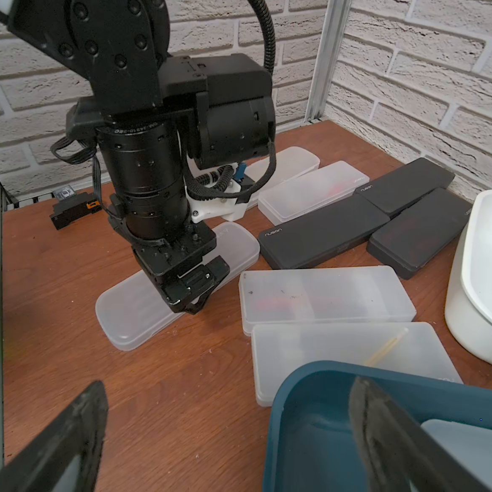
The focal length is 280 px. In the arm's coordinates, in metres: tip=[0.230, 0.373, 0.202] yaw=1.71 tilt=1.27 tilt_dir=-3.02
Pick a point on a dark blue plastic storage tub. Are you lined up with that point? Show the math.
Dark blue plastic storage tub: at (305, 433)
Spot straight below the gripper: (221, 487)
Offset right in the image ≈ 0.073 m
Offset up in the image ≈ 0.035 m
Image right, in the arm's axes = (cos(yaw), sin(yaw)) = (cos(1.71), sin(1.71)) = (-0.139, 0.990)
Image up, in the arm's axes = (-sin(yaw), cos(yaw)) = (-0.990, -0.139)
Move = offset right × image right + offset up × image up = 0.073 × (-0.139, 0.990) + 0.035 × (-0.990, -0.139) = (-0.045, 0.067) m
Goal = tip + move = (0.230, 0.373) + (-0.045, 0.067) = (0.185, 0.440) m
Length of the move = √((-0.045)² + 0.067²) = 0.081 m
Lined up (within 0.02 m)? 0.081 ≥ 0.02, so no
